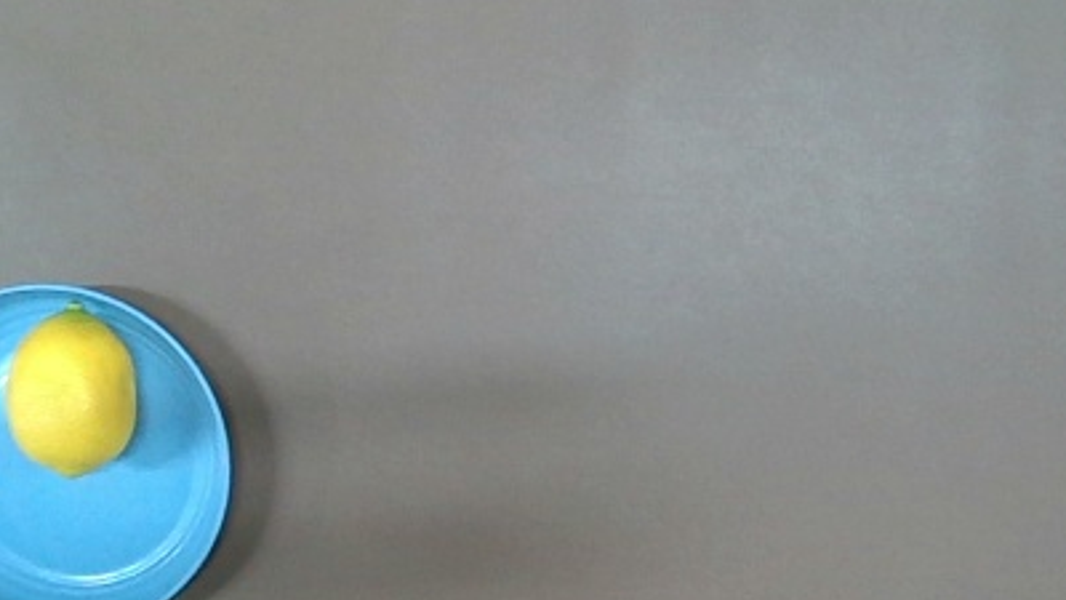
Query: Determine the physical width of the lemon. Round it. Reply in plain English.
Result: The span of the lemon from edge to edge is 0.07 meters.
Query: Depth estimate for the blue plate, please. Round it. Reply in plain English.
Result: In this image, the depth of the blue plate is roughly 0.59 meters.
